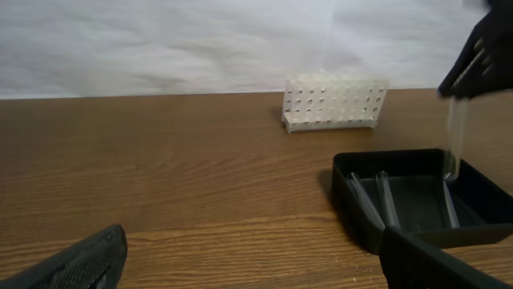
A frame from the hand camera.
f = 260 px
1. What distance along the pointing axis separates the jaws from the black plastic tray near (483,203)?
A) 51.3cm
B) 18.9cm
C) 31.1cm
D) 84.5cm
B
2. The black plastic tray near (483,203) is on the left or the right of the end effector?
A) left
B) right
B
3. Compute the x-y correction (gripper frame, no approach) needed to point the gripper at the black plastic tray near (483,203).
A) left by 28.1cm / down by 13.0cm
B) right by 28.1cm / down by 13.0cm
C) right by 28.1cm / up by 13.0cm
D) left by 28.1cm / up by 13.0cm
B
